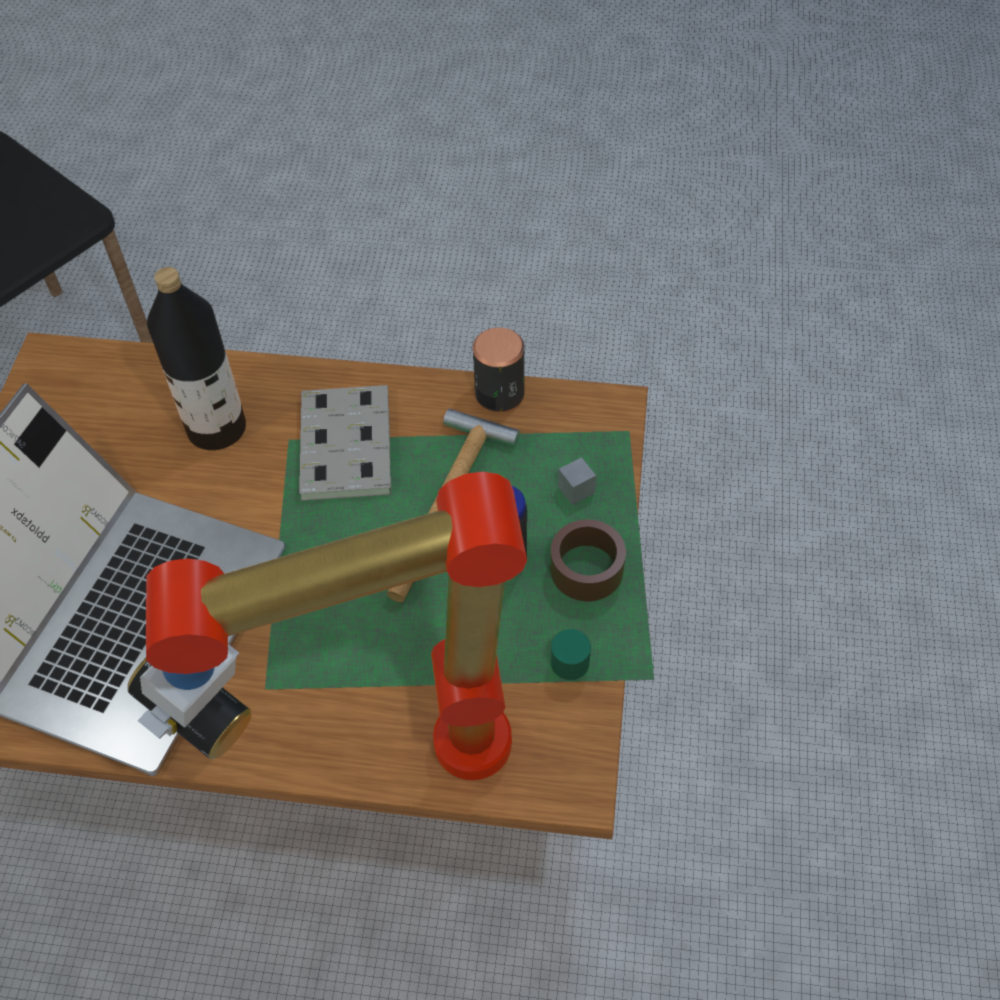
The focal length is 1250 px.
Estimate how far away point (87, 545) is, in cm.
168.6
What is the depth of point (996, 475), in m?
2.590
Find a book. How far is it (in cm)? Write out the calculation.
Location: (345, 443)
Edge pixels: (300, 444), (389, 441)
Apparent size = sqrt((389 - 300)^2 + (444 - 441)^2) = 89 px
Real size ≈ 12.8 cm
Distance = focal length * real size / apparent size = 1250 * 12.8 / 89 = 179.8 cm
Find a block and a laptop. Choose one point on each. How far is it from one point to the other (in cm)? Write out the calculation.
Block: at (576, 481), depth ≈ 171.2 cm
Laptop: at (87, 583), depth ≈ 166.9 cm
Gap across the image ≈ 67.2 cm
Depth gap = 171.2 - 166.9 = 4.3 cm
Distance = sqrt(gap across the image^2 + depth gap^2) = sqrt(67.2^2 + 4.3^2) = 67.3 cm
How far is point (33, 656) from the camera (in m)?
1.608
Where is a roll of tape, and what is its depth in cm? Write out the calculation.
Location: (592, 538)
Edge pixels: (588, 520), (588, 600)
Apparent size = 600 - 520 = 80 px
Real size ≈ 10.8 cm
Distance = focal length * real size / apparent size = 1250 * 10.8 / 80 = 168.8 cm
